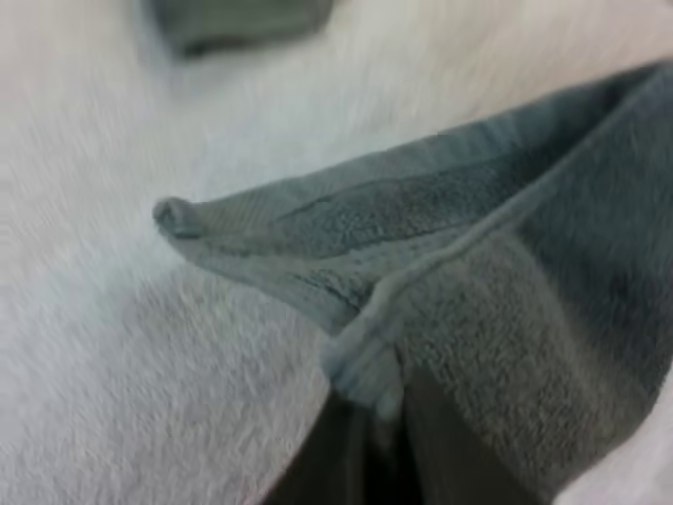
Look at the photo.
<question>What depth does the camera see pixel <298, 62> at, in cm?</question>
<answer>43 cm</answer>
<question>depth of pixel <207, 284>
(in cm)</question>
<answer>37 cm</answer>
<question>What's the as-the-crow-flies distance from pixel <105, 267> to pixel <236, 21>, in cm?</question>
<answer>18 cm</answer>
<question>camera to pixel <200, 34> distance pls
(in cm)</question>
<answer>40 cm</answer>
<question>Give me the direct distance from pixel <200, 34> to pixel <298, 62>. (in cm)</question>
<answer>7 cm</answer>
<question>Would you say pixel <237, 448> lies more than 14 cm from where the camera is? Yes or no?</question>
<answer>yes</answer>
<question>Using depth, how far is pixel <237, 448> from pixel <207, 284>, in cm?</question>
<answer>9 cm</answer>
